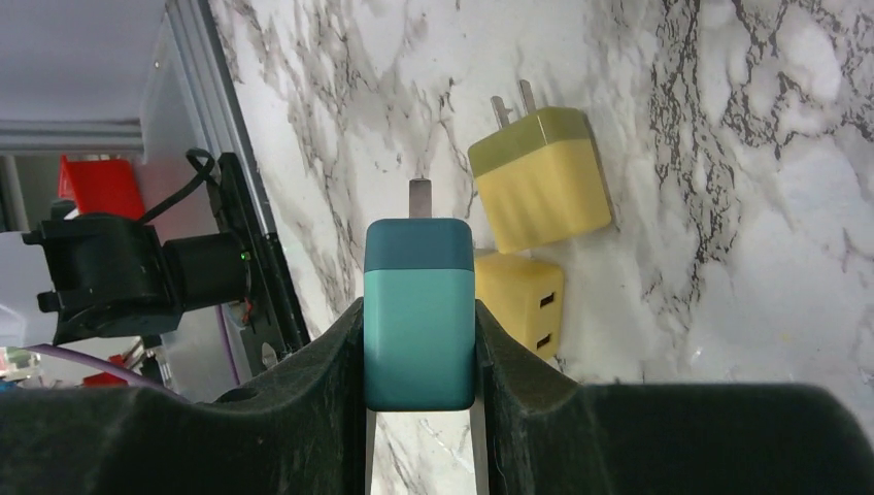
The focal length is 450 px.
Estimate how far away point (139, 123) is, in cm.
61.9
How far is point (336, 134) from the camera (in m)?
0.284
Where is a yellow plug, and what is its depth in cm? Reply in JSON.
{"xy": [532, 160], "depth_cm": 15.4}
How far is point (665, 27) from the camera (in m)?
0.142
